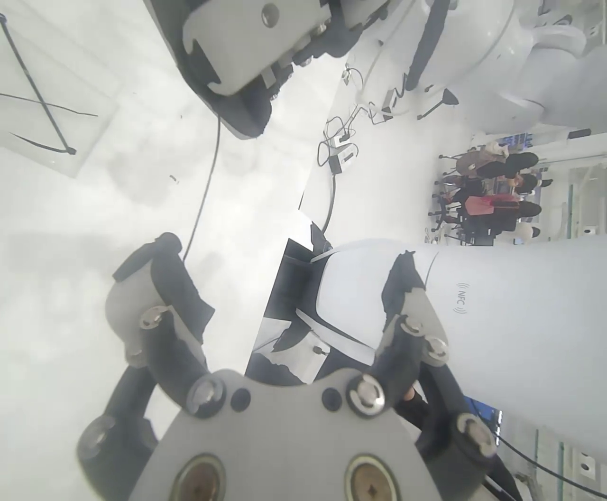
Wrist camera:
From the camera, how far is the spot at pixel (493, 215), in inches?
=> about 118.1 inches
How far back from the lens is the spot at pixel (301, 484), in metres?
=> about 0.044 metres
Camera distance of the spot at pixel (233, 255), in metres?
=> about 0.324 metres
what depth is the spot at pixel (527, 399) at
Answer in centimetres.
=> about 21.5 centimetres
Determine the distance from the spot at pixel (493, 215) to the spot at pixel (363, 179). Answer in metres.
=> about 2.474 metres
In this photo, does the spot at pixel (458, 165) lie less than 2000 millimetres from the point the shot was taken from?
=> no
